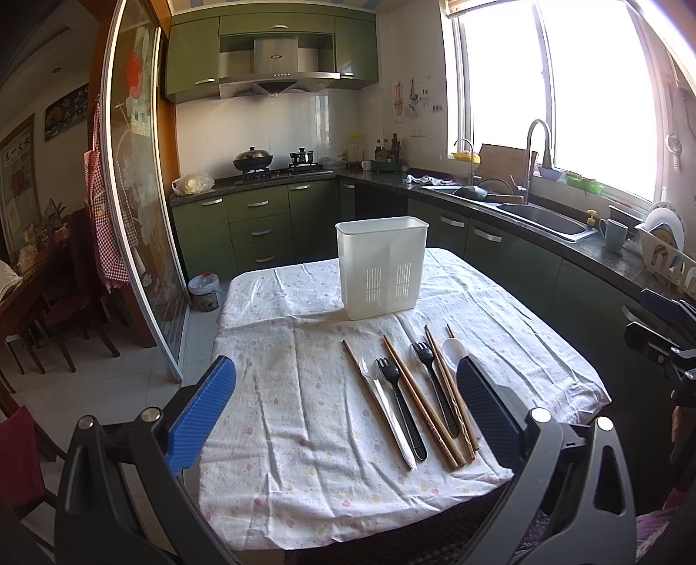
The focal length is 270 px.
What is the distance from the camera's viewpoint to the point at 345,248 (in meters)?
0.400

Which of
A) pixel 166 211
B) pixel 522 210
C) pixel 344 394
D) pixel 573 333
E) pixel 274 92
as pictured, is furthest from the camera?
pixel 274 92

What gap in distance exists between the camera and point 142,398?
40.29 inches

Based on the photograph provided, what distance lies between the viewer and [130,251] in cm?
89.2

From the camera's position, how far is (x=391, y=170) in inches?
78.53

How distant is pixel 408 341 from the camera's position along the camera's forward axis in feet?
1.350

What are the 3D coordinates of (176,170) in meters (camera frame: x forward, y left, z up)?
(1.785, 1.429, 0.963)

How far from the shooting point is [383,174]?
1.856 meters

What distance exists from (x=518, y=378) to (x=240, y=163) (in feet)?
6.957

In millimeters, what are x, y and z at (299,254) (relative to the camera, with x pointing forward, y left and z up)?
(2151, 375, 241)

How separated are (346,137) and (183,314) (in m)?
2.151

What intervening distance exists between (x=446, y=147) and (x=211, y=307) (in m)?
2.008

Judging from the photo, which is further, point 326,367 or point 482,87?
point 482,87

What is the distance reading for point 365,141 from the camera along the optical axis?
7.638 ft

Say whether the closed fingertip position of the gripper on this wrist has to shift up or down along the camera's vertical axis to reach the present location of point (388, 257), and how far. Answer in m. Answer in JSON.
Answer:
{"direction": "up", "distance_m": 0.077}

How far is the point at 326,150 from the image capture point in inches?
92.43

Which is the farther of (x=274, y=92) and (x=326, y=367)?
(x=274, y=92)

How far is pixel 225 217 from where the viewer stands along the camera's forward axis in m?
1.753

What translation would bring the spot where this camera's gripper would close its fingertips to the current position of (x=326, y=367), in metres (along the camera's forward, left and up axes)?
(0.241, 0.028, -0.083)

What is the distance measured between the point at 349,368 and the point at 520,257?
0.704 m

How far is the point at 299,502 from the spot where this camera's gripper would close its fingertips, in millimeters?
192

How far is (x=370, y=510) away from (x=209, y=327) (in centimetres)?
169.4

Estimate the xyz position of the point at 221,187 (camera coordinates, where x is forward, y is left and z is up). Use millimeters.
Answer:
(1726, 909, 712)

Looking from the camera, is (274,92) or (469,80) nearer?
(469,80)

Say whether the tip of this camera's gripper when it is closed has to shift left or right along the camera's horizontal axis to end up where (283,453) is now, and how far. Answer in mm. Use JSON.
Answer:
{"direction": "left", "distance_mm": 69}

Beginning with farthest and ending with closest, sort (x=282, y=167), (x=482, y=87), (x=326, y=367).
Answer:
(x=282, y=167) → (x=482, y=87) → (x=326, y=367)

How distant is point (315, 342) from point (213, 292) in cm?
159.0
